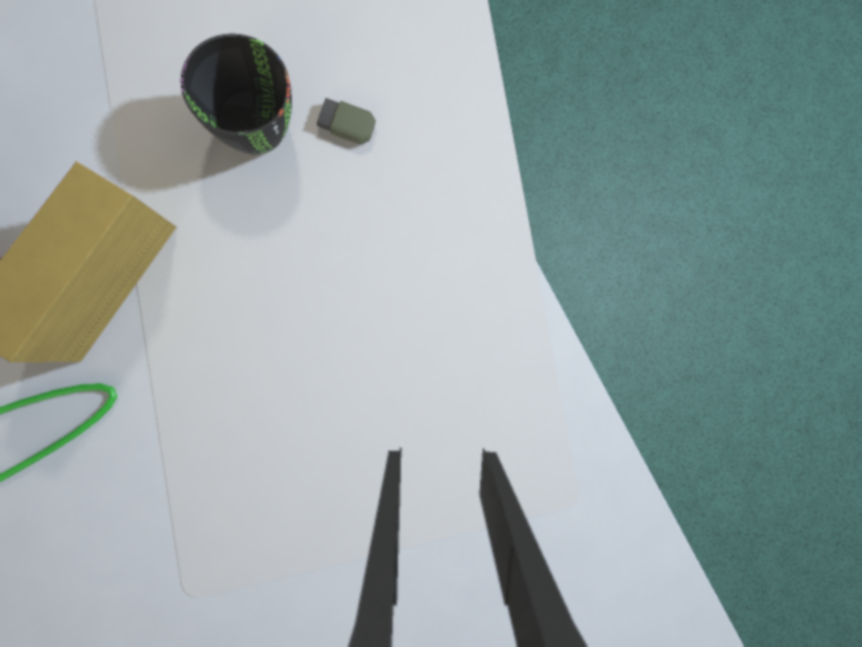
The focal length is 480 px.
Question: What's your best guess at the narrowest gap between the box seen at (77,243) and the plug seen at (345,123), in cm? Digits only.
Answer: 13

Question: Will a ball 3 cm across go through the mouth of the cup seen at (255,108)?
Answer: Yes.

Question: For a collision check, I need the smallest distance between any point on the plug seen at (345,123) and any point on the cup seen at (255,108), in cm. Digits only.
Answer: 2

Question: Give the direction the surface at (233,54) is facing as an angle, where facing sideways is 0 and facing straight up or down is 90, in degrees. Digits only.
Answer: 7

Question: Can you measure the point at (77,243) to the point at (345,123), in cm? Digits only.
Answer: 20

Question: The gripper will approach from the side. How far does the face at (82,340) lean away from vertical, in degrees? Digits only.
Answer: 0

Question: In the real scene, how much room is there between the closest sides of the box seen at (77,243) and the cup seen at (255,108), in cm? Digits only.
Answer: 6

